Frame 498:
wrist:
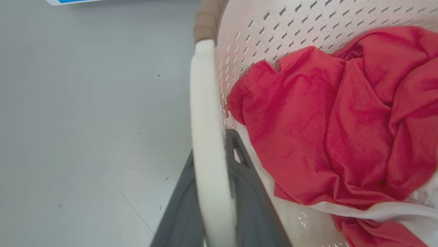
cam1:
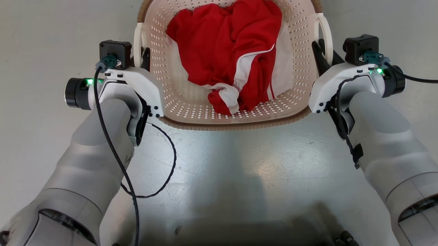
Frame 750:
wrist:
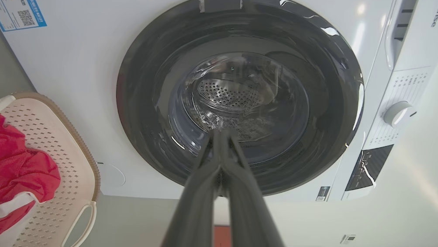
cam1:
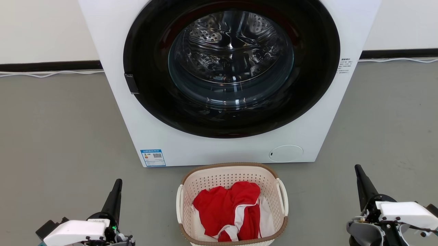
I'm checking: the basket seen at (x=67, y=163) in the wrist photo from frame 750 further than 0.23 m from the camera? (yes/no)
yes
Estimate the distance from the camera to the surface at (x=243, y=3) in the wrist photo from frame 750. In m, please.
The depth is 0.297 m.
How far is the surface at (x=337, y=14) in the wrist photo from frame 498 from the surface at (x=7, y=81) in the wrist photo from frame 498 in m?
Roughly 0.332 m.
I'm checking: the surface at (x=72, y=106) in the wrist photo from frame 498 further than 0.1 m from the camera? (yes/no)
yes
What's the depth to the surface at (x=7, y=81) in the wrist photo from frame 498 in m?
It's roughly 0.217 m from the lens.
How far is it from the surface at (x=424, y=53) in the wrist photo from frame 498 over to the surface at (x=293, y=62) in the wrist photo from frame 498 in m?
Approximately 0.103 m.
